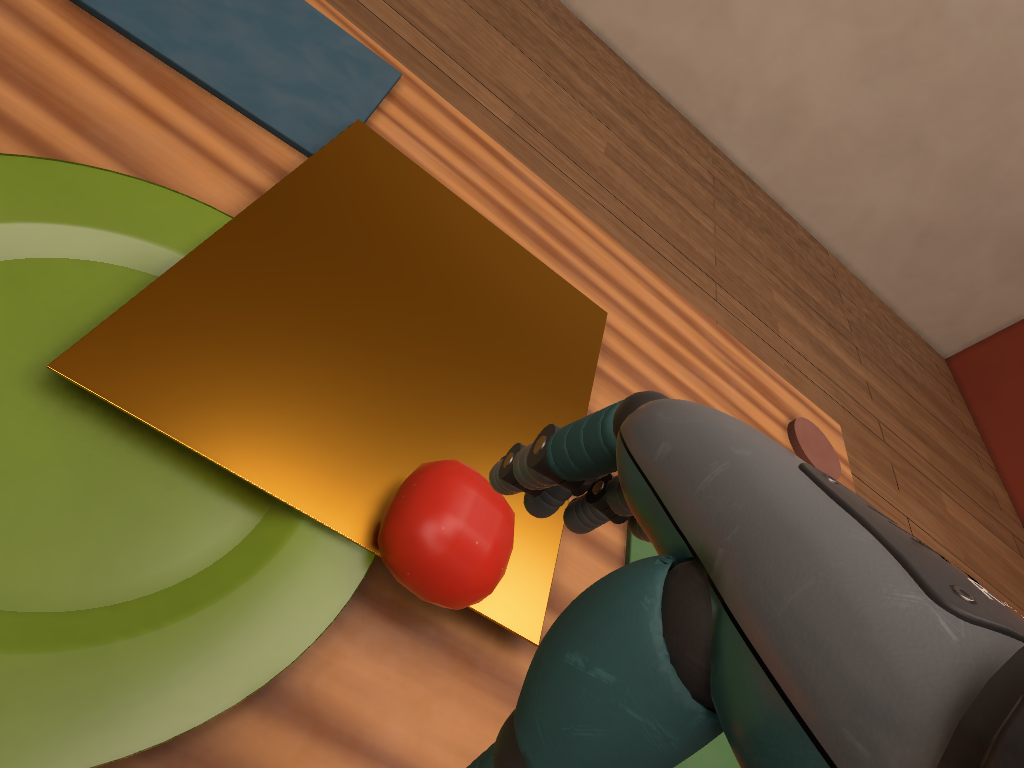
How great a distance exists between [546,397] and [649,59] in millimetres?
3271

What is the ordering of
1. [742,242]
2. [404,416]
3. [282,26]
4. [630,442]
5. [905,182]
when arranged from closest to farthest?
[630,442] < [404,416] < [282,26] < [742,242] < [905,182]

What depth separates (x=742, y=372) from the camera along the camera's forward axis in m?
0.87

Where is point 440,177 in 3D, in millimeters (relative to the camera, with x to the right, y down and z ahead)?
(-82, -236, 675)

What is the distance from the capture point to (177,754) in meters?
0.28

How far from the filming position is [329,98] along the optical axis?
617mm

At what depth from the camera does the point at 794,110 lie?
319.6 cm

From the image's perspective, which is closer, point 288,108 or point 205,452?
point 205,452

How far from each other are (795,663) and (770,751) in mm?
11

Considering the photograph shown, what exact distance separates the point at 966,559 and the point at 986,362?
1981 millimetres

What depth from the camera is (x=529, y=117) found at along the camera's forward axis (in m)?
2.12

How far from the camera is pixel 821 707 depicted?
0.07 meters

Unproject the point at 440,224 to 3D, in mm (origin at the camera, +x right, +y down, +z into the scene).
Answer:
(-72, -160, 590)

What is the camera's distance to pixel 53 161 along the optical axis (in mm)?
385

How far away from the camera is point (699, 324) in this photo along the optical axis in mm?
868

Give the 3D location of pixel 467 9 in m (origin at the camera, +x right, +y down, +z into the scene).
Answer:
(-0.175, -1.471, 2.316)

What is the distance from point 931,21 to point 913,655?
149.86 inches

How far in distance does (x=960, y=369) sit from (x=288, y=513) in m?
4.59

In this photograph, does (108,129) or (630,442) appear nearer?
(630,442)

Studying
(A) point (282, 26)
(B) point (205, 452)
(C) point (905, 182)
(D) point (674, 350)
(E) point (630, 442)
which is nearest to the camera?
(E) point (630, 442)

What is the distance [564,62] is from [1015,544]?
306.2 cm

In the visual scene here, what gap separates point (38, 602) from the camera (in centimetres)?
27.8

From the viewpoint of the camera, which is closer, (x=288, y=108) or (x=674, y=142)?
(x=288, y=108)
